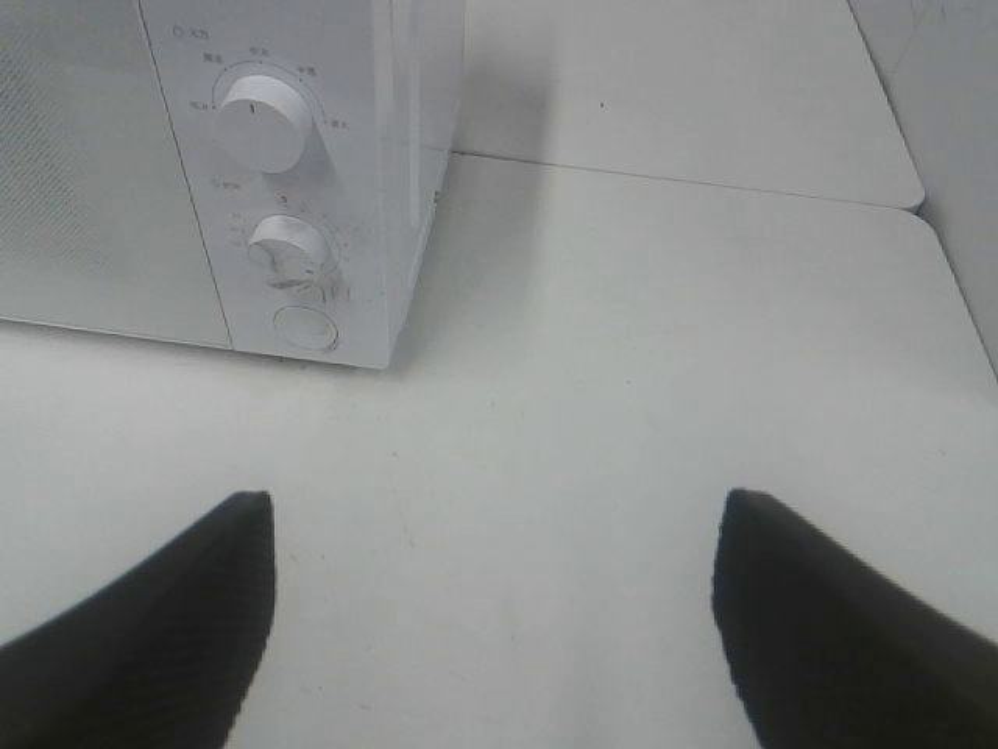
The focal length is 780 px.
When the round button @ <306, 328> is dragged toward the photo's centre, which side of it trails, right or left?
left

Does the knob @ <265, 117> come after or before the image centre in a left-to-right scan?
before

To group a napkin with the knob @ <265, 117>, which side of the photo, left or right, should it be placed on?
left

